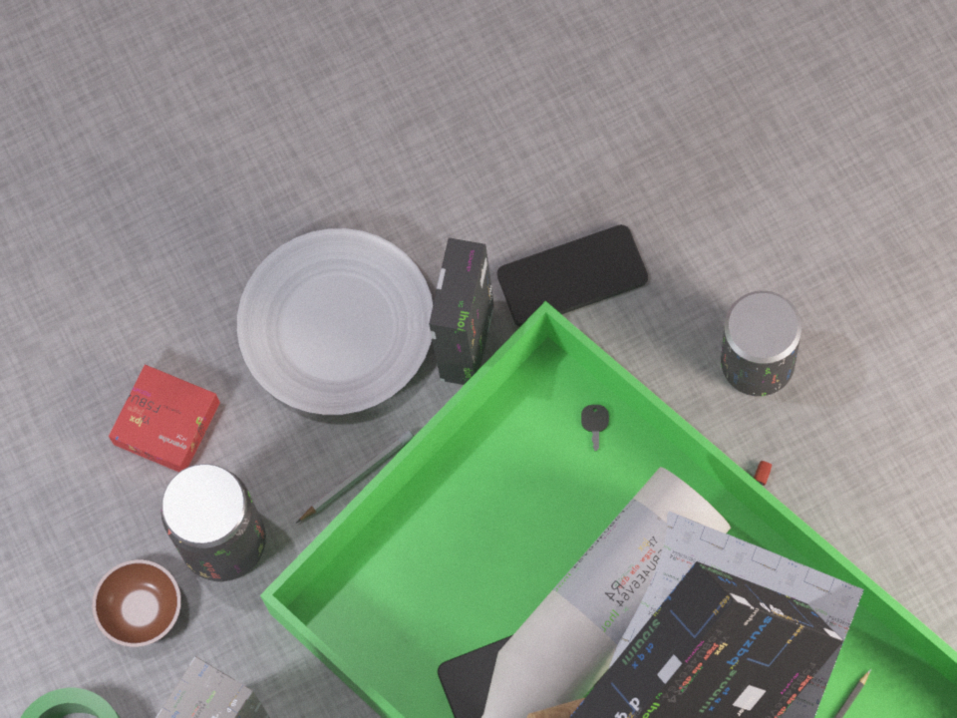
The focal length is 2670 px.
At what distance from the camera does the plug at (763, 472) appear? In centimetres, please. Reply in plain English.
About 261 cm.

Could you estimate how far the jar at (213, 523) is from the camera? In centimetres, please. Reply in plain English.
Depth: 250 cm.

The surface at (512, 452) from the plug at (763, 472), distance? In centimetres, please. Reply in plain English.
About 25 cm apart.

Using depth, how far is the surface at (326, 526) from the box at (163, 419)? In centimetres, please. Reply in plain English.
Approximately 19 cm.

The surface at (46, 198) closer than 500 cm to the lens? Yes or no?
yes

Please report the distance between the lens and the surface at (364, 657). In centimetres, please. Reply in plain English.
It's about 258 cm away.

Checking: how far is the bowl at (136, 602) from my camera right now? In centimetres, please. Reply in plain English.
Approximately 261 cm.

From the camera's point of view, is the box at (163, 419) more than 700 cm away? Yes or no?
no

